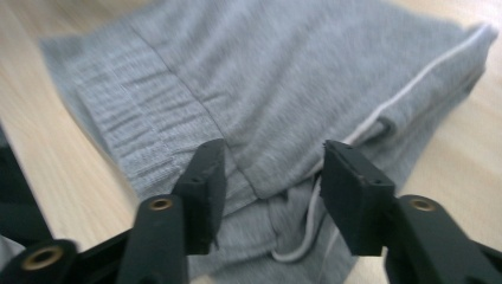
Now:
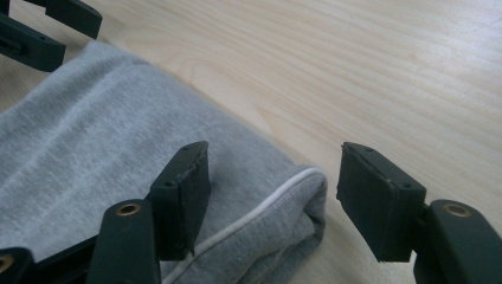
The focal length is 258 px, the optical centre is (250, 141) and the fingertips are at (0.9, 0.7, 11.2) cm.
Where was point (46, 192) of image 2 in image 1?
[278, 19]
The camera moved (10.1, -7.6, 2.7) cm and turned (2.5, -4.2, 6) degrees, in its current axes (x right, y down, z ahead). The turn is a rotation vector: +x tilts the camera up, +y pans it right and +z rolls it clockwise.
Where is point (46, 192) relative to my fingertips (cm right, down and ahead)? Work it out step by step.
Match in image 1: (278, 19)
Lens distortion: small
With the camera's turn undone = (278, 19) rotated by (-2.5, 4.2, -6) degrees = (284, 28)
Disparity in x = 284 - 46 = 238 px
Pixels from centre = 284 - 250 = 34 px
Depth = (focal length * move right - pixels from centre * move ahead) / disparity = (258 * 10.1 - 34 * 2.7) / 238 = (2605.8 - 91.8) / 238 = 2514 / 238 = 10.6 cm
Right of the camera = (x - centre x) * depth / focal length = (46 - 250) * 10.6 / 258 = -8.4 cm
Down from the camera = (y - centre y) * depth / focal length = (192 - 141) * 10.6 / 258 = 2.1 cm
From the fingertips = (right, down, depth) - fingertips = (-8.4, 2.1, 10.6) - (0.9, 0.7, 11.2) = (-9.3, 1.4, -0.6) cm
Between the fingers? no
